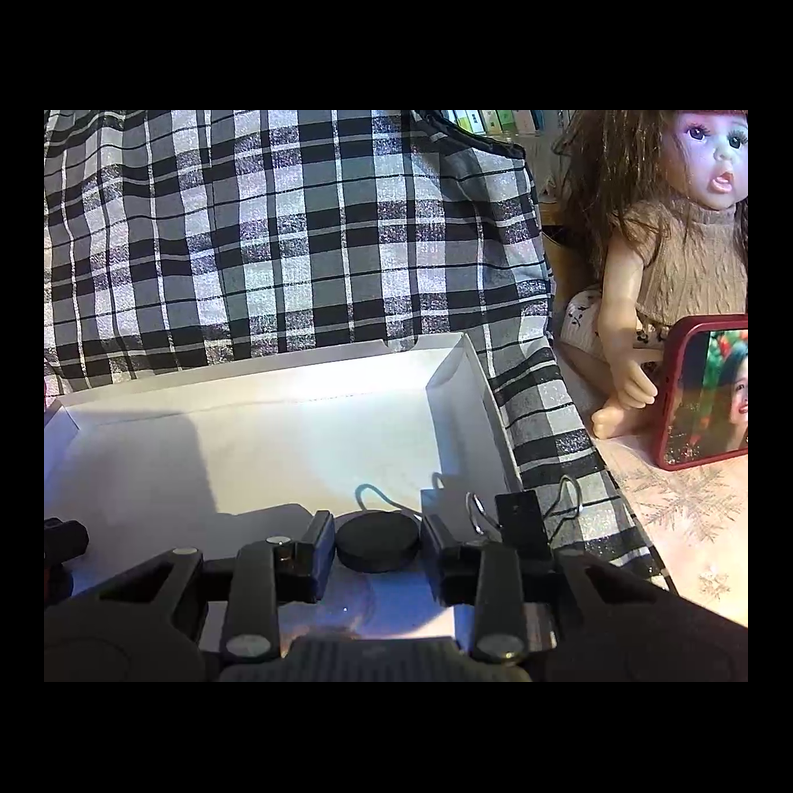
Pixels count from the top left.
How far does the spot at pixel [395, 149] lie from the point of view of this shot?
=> 9.3 inches
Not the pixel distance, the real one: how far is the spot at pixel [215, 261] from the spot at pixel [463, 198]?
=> 6.3 inches
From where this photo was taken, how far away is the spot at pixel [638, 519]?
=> 6.3 inches
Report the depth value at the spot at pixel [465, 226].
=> 9.8 inches
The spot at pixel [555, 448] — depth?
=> 7.9 inches
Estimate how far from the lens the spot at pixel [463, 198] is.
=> 9.5 inches
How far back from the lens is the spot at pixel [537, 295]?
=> 10.1 inches
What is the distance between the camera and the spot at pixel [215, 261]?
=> 9.7 inches
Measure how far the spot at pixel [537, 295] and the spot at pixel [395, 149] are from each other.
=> 5.0 inches
